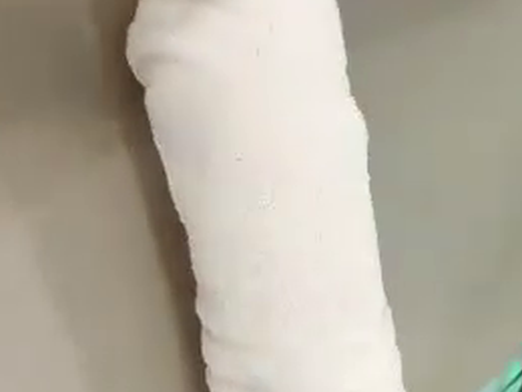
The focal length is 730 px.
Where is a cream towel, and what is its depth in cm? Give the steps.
Location: (282, 240)
Opposite edges: (192, 260), (373, 216)
Size in the image = √((373 - 192)² + (260 - 216)²) = 186 px
True size ≈ 6.6 cm
Depth = focal length · true size / size in the image = 730 · 6.6 / 186 = 25.9 cm
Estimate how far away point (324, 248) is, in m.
0.25
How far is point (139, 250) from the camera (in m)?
0.27
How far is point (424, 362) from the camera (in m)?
0.40
